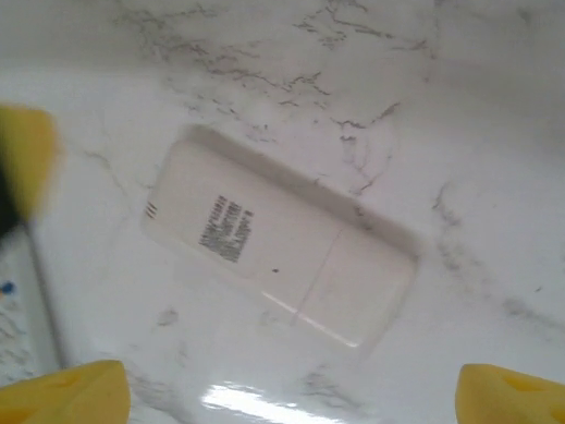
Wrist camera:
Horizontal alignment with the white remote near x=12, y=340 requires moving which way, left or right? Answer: Left, judging by the image.
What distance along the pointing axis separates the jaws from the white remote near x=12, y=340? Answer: I'd say 11.8 centimeters.
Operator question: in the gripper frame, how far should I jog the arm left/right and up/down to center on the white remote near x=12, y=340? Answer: Move the gripper 15.9 centimeters left and 9.1 centimeters down.
